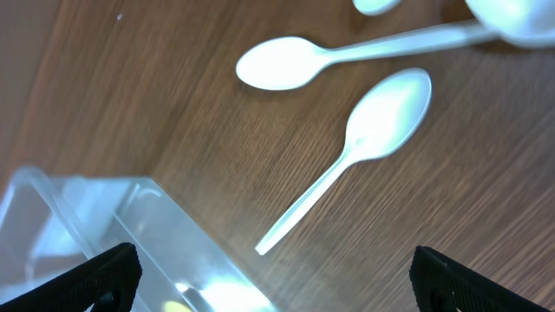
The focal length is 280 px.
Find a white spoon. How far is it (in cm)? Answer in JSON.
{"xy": [388, 113], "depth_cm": 17.8}
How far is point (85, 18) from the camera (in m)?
0.31
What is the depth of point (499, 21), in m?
0.16
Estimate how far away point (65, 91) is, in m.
0.32
